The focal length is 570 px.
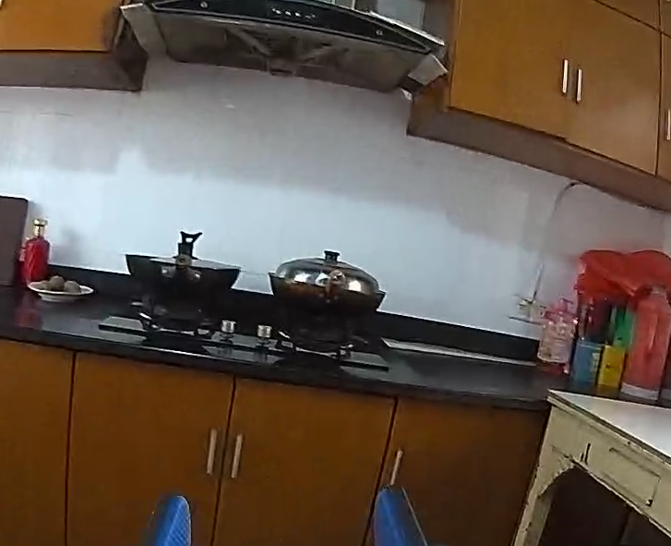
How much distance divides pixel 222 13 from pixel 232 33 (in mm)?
137

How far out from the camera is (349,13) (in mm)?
1364

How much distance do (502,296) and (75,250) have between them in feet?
4.744

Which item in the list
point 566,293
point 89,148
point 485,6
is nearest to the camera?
point 485,6

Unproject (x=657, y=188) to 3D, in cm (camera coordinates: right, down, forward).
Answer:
(110.1, -32.6, 172.0)

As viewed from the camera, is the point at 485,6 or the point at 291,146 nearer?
the point at 485,6

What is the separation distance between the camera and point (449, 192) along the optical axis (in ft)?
6.221

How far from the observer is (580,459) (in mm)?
1126

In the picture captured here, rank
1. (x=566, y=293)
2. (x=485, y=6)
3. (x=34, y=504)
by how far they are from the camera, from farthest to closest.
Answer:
(x=566, y=293)
(x=485, y=6)
(x=34, y=504)

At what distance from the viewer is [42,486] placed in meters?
1.182

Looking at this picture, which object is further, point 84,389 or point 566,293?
point 566,293

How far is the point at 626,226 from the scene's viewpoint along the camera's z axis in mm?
2010

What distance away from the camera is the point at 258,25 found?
1.383 metres

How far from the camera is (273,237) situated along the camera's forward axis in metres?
1.812

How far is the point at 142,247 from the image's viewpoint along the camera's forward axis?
1750mm

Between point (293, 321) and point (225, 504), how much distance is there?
0.523m

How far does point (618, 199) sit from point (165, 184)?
164.3cm

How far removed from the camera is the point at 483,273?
75.61 inches

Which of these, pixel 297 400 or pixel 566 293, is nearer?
pixel 297 400

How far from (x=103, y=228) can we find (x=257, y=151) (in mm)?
554

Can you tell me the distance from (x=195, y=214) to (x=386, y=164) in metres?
0.639

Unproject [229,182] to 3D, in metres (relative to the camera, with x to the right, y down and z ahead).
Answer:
(-0.333, -0.294, 1.789)

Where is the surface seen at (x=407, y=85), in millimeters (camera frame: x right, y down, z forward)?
(235, -605, 1757)
